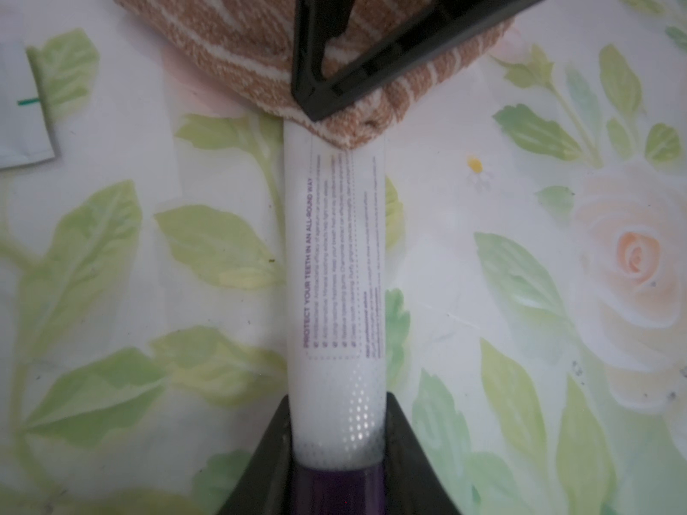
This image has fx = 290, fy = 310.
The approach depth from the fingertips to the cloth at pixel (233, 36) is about 8.2 cm.
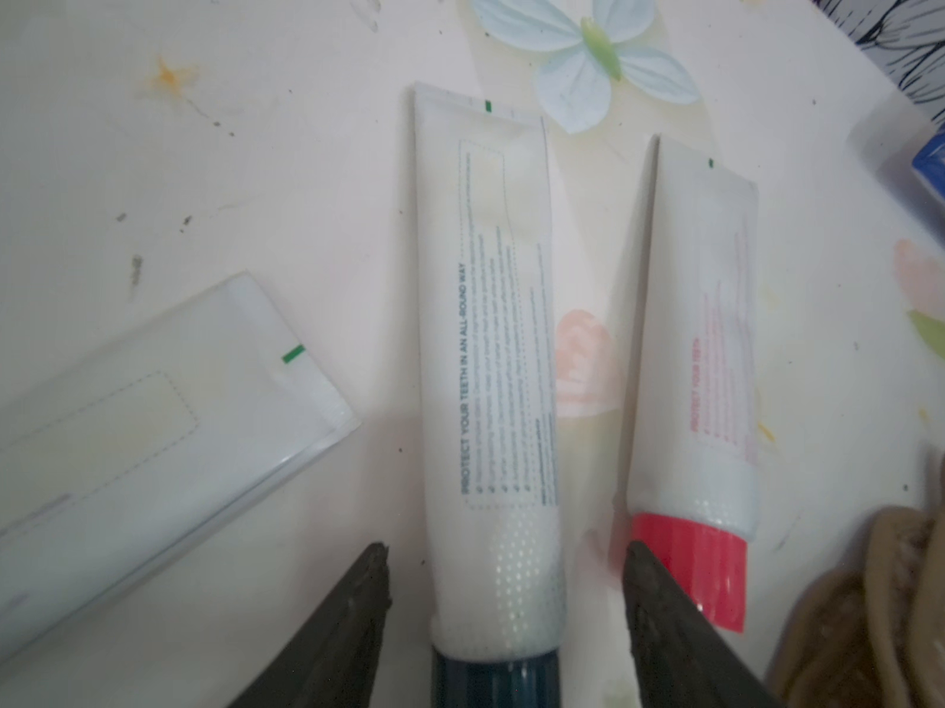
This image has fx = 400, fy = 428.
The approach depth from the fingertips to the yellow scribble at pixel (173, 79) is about 7.5 cm.
